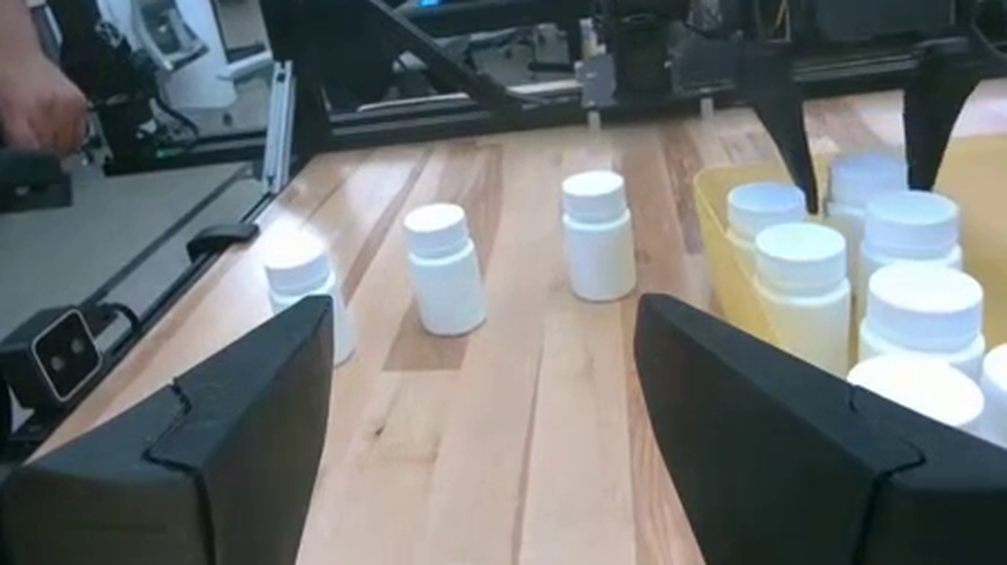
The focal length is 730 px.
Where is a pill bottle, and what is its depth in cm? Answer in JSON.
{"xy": [803, 285], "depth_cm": 31.1}
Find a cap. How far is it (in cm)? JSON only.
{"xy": [928, 296], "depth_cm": 26.4}
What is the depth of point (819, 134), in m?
0.60
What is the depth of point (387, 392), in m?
0.39
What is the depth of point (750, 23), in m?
0.36
